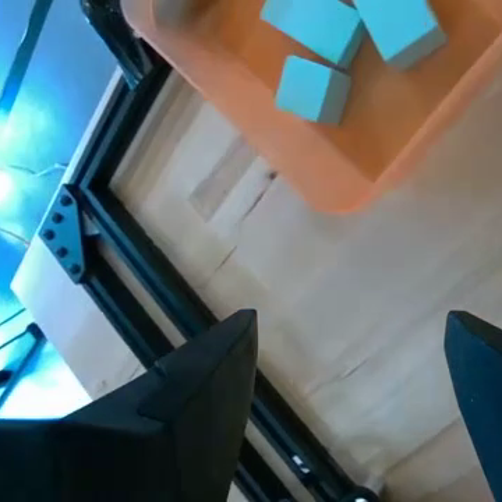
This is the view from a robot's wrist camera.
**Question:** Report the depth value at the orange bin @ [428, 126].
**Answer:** 191 millimeters.

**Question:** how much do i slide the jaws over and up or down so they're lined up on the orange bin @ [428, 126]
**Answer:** Right by 36 millimeters, up by 42 millimeters.

